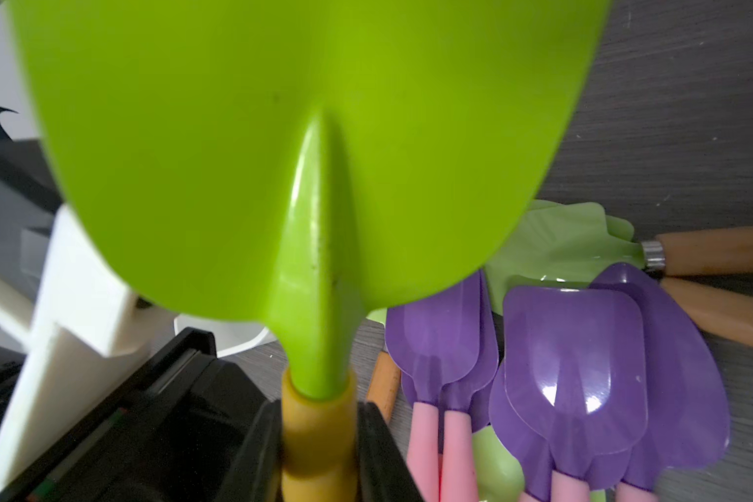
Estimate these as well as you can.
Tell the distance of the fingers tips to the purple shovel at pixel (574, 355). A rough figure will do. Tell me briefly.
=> The fingertips are 18 cm from the purple shovel at pixel (574, 355).
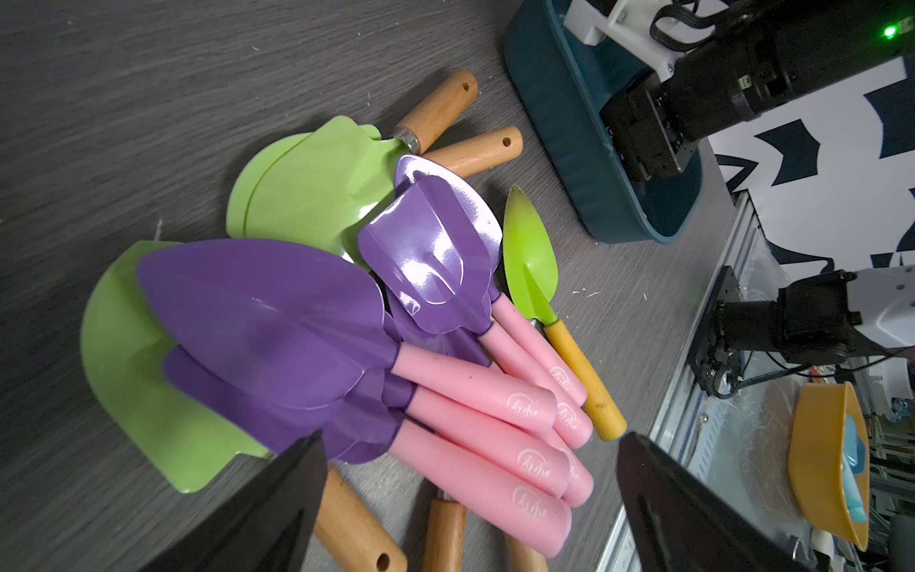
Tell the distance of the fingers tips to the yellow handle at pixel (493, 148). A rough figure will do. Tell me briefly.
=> The fingertips are 19 cm from the yellow handle at pixel (493, 148).
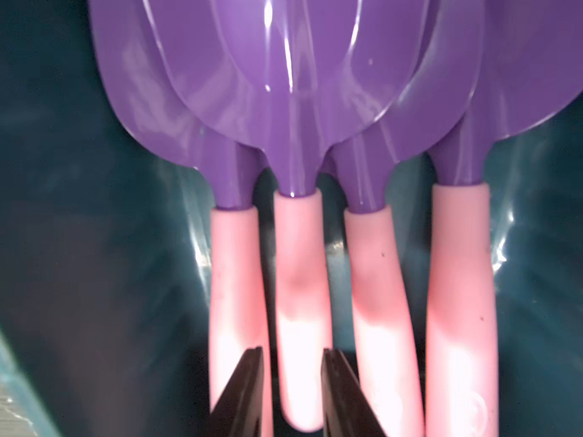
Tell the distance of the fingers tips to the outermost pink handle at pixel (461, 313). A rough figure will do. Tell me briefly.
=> The fingertips are 6 cm from the outermost pink handle at pixel (461, 313).
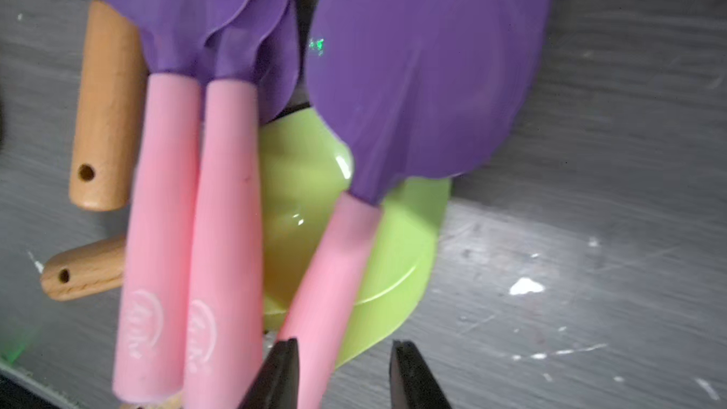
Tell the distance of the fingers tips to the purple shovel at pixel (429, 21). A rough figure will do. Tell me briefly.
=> The fingertips are 9 cm from the purple shovel at pixel (429, 21).
